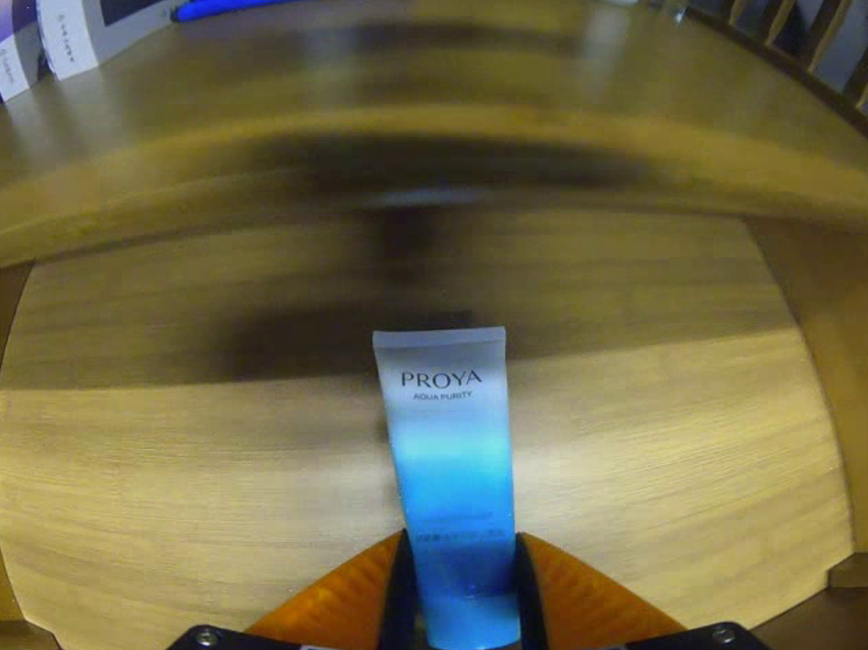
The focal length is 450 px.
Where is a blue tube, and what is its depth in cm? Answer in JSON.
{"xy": [441, 366], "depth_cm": 11.6}
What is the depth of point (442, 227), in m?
0.216
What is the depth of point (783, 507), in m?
0.173
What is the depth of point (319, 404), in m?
0.173
